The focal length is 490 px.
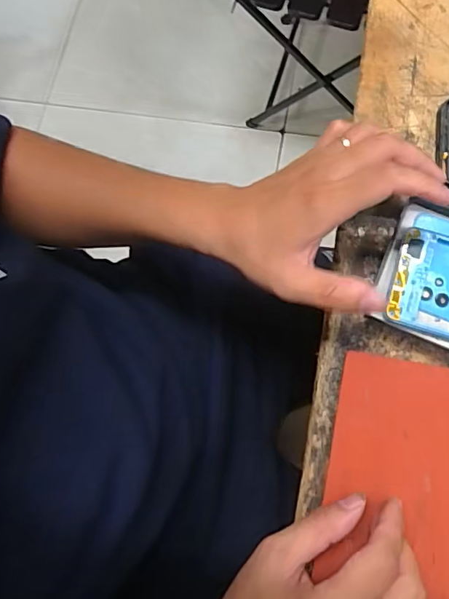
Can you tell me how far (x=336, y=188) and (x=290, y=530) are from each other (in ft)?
0.696

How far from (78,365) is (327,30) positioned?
1.045 m

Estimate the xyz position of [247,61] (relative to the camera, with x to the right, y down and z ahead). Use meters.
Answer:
(0.062, -0.590, 1.157)

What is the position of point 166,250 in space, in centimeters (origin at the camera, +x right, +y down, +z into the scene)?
(-5.5, -6.0, 55.8)

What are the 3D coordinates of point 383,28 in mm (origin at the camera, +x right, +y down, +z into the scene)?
(141, -243, 394)

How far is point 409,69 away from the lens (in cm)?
38.2

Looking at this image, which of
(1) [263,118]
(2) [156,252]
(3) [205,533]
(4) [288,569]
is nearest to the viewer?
(4) [288,569]

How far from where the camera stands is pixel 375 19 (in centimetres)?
39.5

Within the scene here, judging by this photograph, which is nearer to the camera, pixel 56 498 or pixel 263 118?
pixel 56 498

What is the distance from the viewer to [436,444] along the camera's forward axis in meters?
0.334

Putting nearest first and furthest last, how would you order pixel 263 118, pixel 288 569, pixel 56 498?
pixel 288 569
pixel 56 498
pixel 263 118

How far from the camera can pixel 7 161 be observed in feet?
1.303

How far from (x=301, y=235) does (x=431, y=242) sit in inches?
4.19

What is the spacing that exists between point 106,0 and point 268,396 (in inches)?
43.62

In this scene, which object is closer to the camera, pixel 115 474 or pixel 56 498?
pixel 56 498

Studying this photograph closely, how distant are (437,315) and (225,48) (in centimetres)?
106.6

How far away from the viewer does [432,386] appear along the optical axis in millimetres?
340

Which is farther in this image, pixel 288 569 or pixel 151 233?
pixel 151 233

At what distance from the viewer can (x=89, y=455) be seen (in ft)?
1.285

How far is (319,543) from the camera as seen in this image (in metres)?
0.315

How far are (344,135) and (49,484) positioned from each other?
29.5 centimetres

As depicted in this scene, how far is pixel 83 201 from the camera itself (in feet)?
1.278

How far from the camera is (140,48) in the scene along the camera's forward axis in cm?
121.9
